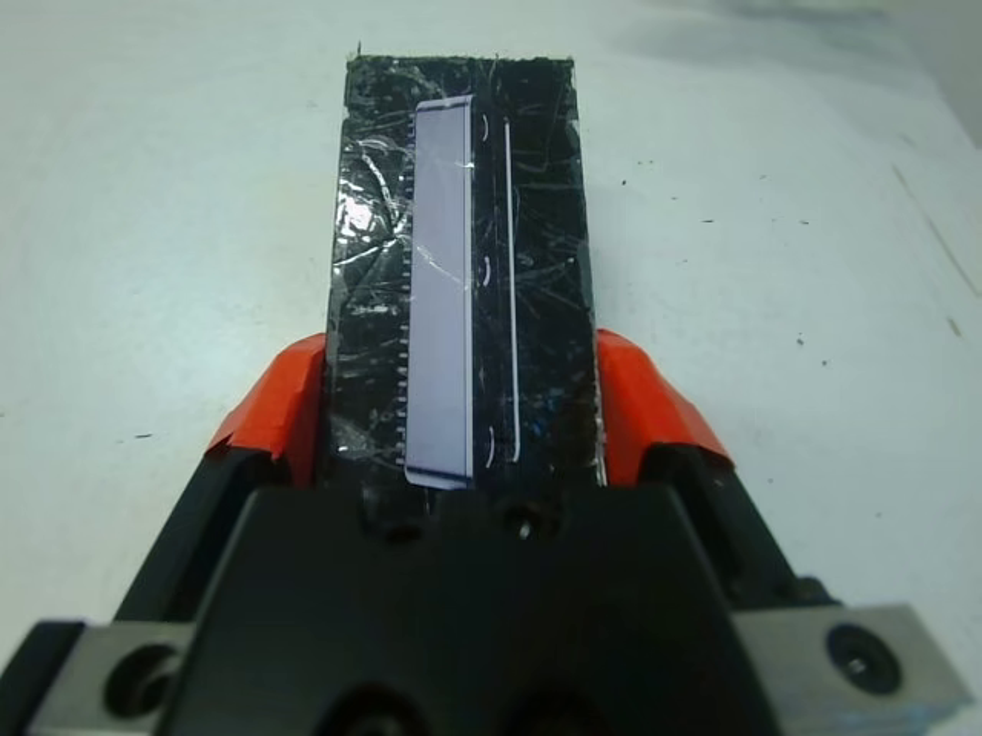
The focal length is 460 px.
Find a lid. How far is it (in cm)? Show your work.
Location: (459, 292)
Opposite edges: (331, 288), (591, 292)
Span in the image = sqrt((591 - 331)**2 + (292 - 288)**2) = 260 px
True span ~ 6.2 cm
Distance = focal length * true span / span in the image = 460 * 6.2 / 260 = 11.0 cm
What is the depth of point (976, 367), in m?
0.146
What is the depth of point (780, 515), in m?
0.120
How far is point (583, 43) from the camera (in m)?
0.206
